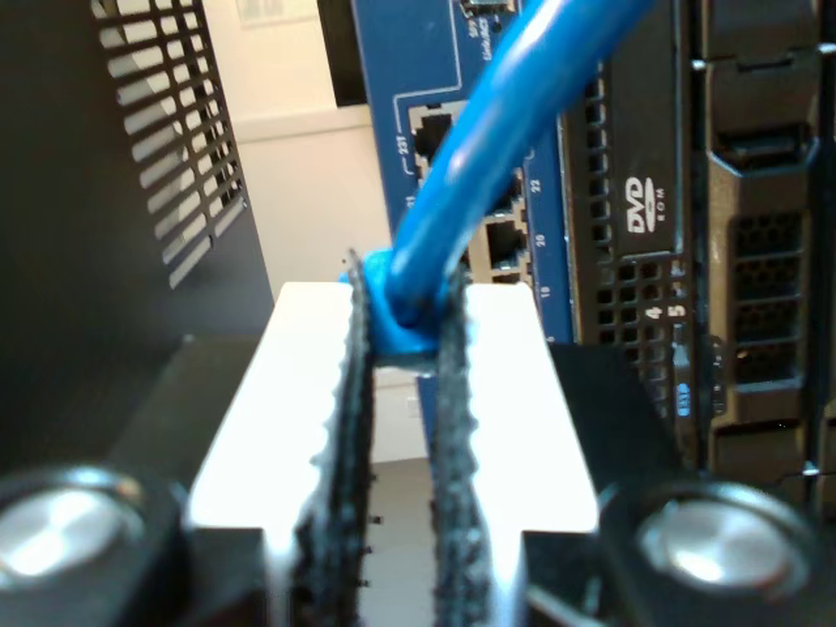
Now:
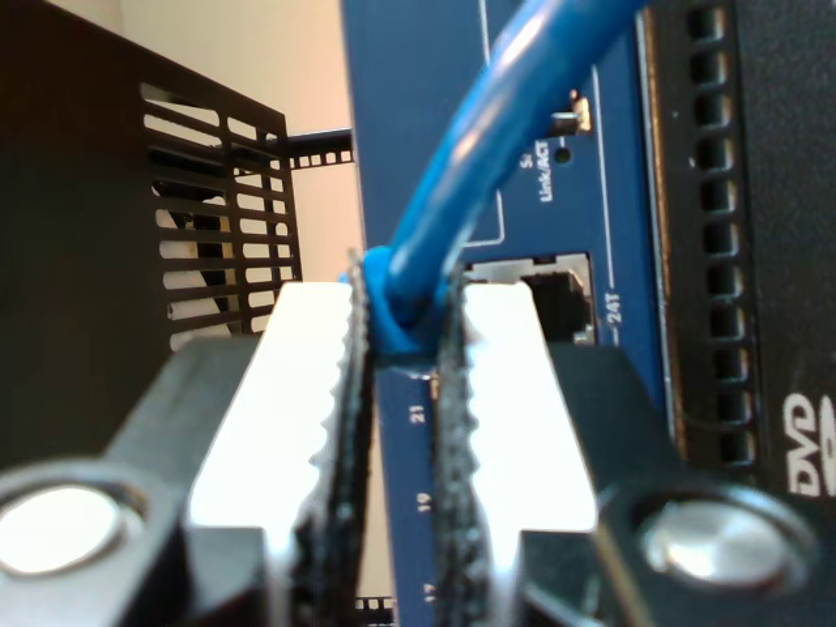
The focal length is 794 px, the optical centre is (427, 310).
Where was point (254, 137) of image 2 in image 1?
out of view
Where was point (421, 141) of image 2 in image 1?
[403, 21]
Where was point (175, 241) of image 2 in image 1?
[109, 31]
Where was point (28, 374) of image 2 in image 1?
[30, 172]
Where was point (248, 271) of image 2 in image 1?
[169, 48]
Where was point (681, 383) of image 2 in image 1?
[570, 176]
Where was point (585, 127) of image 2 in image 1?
[511, 8]
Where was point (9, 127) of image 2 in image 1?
out of view
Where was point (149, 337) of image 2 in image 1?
[108, 127]
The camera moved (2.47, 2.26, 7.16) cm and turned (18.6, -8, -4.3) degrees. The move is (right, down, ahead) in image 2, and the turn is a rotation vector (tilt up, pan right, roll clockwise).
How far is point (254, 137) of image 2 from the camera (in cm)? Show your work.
Same point in image 1: out of view, so can't triangulate
Estimated depth: about 52.0 cm
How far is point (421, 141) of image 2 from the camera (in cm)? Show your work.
Same point in image 1: (403, 21)
Lens distortion: small
Corrected for the turn = (403, 21) rotated by (-18.6, 8, 4.3) degrees = (524, 293)
Shift in y = 293 - 141 = 152 px
Pixels from centre = 293 - 310 = -17 px
Depth = (focal length * move down - pixels from centre * move ahead) / shift = (794 * 2.26 - (-17) * 7.16) / 152 = (1794.44 - (-121.72)) / 152 = 1916.16 / 152 = 12.6 cm
